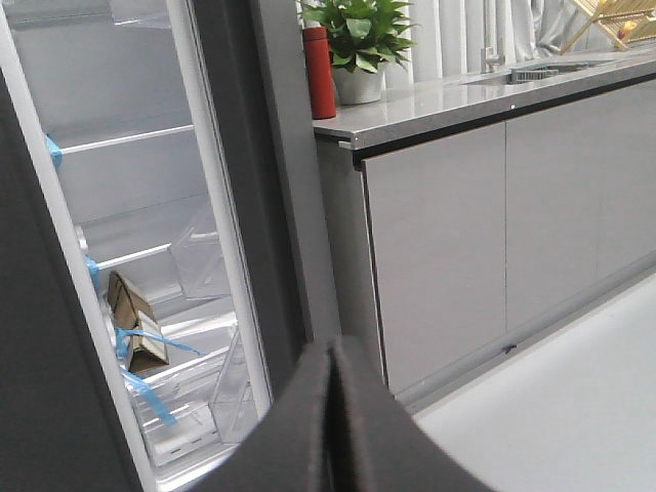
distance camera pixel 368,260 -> 1.26 meters
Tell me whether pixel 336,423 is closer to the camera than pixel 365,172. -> Yes
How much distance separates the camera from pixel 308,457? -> 0.07 meters
